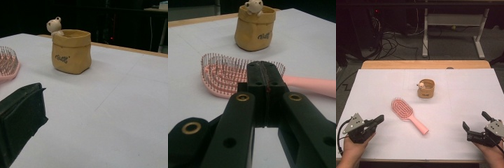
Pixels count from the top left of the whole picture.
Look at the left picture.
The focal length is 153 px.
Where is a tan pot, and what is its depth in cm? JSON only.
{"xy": [71, 52], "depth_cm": 29.4}
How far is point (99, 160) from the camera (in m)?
0.154
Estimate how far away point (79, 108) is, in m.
0.225
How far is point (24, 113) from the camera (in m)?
0.071
